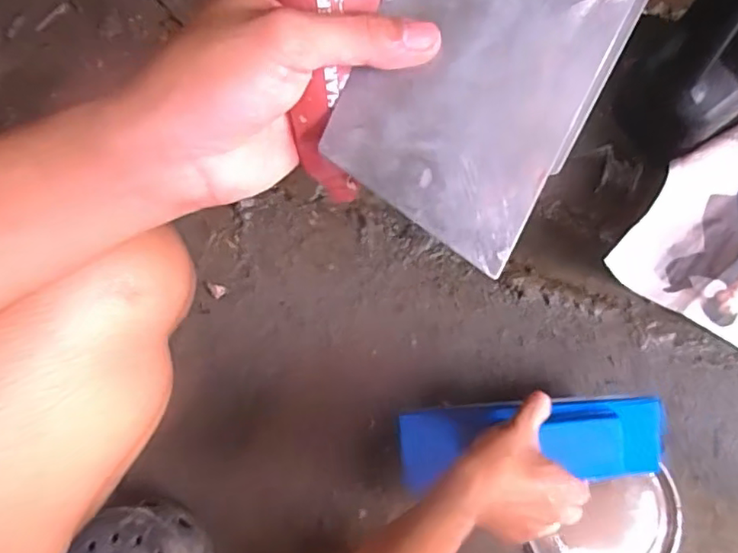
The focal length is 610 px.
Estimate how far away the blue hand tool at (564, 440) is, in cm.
52.7
